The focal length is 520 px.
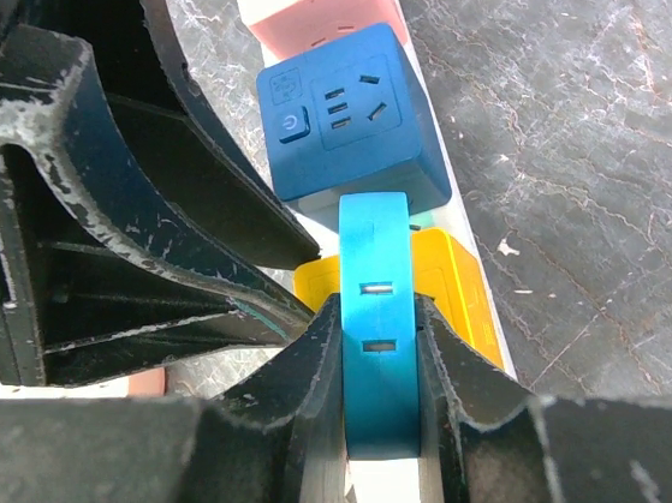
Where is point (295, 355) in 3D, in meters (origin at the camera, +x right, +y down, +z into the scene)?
(-0.007, 0.020, 0.099)

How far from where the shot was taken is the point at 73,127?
8.1cm

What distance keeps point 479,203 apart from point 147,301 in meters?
0.170

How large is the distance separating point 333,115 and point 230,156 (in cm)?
5.6

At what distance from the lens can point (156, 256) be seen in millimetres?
108

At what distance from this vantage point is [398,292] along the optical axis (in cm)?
11.4

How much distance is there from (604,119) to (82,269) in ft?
0.747

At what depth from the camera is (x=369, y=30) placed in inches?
7.71

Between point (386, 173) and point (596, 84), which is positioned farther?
point (596, 84)

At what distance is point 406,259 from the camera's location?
0.380ft

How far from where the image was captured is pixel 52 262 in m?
0.113

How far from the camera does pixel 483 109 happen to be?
0.864 feet

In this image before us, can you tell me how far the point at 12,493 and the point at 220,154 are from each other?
123mm

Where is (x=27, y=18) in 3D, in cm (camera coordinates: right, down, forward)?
(-5.1, -3.9, 9.0)

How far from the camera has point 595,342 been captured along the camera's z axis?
0.221 meters

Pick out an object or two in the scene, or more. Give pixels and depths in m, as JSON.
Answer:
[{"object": "yellow socket", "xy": [464, 274], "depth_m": 0.178}, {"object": "blue plug", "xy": [374, 244], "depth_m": 0.118}]

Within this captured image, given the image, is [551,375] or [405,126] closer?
[405,126]
